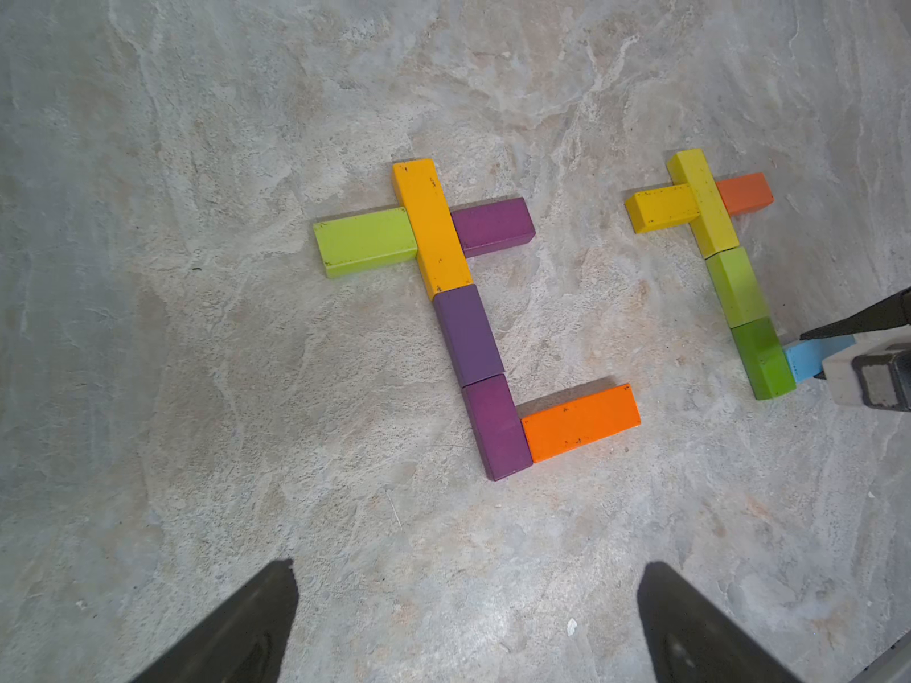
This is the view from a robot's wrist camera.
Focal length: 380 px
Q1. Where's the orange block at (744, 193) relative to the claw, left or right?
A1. With the gripper as reference, the orange block at (744, 193) sits to the right.

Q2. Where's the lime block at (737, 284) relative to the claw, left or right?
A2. With the gripper as reference, the lime block at (737, 284) sits to the right.

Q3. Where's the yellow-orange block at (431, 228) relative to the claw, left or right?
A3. With the gripper as reference, the yellow-orange block at (431, 228) sits to the left.

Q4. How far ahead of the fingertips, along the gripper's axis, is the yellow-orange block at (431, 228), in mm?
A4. The yellow-orange block at (431, 228) lies ahead of the gripper tips, along the gripper axis, by 200 millimetres.

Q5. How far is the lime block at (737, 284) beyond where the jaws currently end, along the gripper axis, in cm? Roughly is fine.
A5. Along the tool axis, the lime block at (737, 284) sits beyond the tool tip by 25 centimetres.

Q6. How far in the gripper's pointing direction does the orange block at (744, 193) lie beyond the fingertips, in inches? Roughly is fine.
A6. The approach-axis offset between the TCP and the orange block at (744, 193) is 12 inches.

